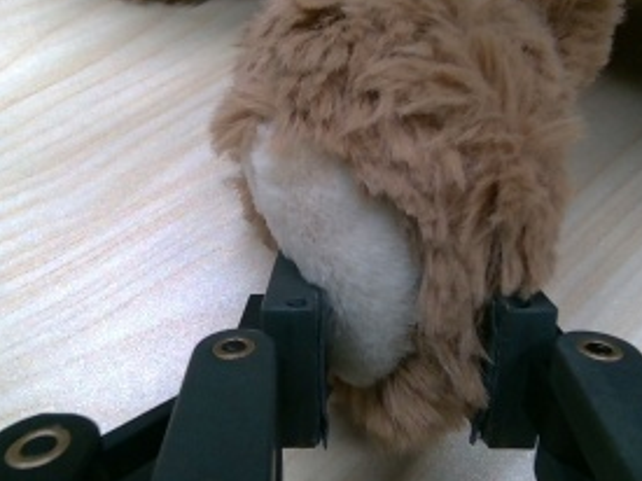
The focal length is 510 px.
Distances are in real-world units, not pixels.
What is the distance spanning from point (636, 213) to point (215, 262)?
4.18 inches

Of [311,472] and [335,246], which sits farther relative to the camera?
[311,472]

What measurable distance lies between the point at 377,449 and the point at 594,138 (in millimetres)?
104

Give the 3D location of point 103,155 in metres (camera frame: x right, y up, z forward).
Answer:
(-0.058, 0.023, 0.139)

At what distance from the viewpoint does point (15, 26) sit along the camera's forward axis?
169mm

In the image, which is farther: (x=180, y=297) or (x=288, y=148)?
(x=180, y=297)

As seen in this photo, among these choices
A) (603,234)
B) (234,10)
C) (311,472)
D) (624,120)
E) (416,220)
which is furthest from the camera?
(234,10)

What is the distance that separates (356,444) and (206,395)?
5.3 centimetres

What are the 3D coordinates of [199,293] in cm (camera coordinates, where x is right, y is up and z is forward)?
(-2.8, -1.2, 11.7)

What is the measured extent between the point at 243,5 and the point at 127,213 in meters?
0.09

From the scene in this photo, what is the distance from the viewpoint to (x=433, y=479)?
98 millimetres

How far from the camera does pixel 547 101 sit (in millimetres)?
65

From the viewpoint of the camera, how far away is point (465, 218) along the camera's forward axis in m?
0.06

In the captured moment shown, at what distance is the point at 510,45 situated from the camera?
6.3 centimetres

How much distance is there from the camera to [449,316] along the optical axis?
6.5 cm

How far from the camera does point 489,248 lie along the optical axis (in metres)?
0.06

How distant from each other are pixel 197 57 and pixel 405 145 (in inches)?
4.73

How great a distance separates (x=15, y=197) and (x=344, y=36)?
10.6cm

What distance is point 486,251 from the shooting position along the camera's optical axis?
6.3cm

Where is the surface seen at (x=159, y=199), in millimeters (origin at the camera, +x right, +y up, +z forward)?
(-41, 10, 131)

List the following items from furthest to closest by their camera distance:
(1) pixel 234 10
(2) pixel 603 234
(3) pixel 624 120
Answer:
(1) pixel 234 10 → (3) pixel 624 120 → (2) pixel 603 234

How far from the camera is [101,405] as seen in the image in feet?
0.34

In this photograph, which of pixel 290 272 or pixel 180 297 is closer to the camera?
pixel 290 272
